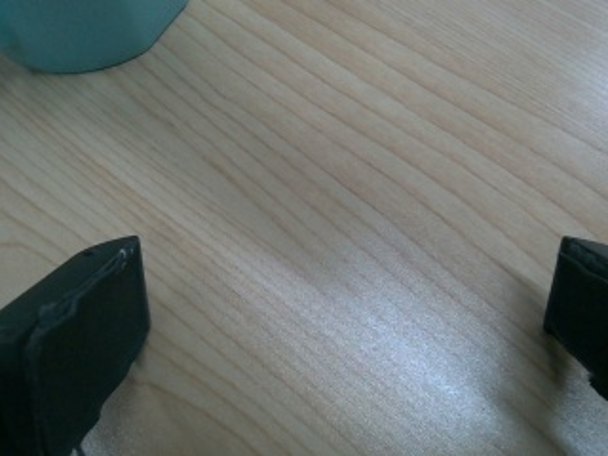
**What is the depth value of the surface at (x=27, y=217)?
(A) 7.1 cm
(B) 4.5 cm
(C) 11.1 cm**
C

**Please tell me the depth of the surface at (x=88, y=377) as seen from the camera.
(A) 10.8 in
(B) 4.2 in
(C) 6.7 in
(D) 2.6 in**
D

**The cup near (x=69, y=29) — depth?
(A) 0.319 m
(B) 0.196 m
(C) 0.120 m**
C

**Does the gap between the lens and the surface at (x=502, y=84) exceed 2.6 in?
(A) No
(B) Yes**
B

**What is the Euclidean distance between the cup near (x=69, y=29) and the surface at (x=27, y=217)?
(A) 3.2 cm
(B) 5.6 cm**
B

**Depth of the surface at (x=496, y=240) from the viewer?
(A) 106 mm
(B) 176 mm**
A

